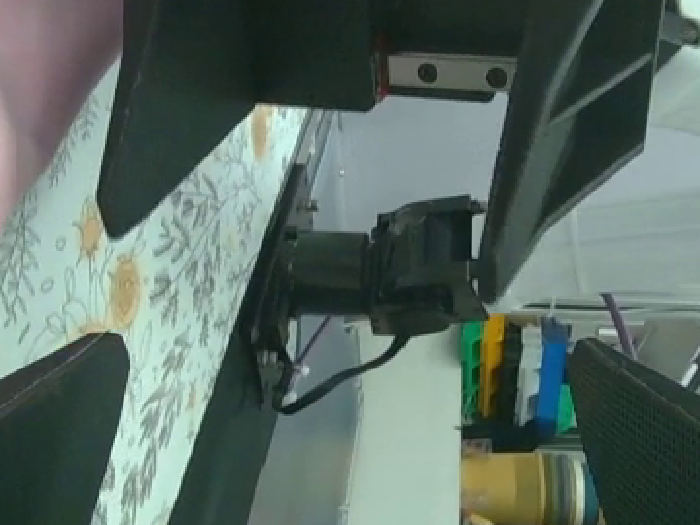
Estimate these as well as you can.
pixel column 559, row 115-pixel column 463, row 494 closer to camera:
Pixel column 559, row 115.
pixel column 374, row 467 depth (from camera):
285.4 cm.
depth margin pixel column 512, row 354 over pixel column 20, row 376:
311.5 cm.
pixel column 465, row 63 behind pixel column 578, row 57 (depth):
4.0 cm.
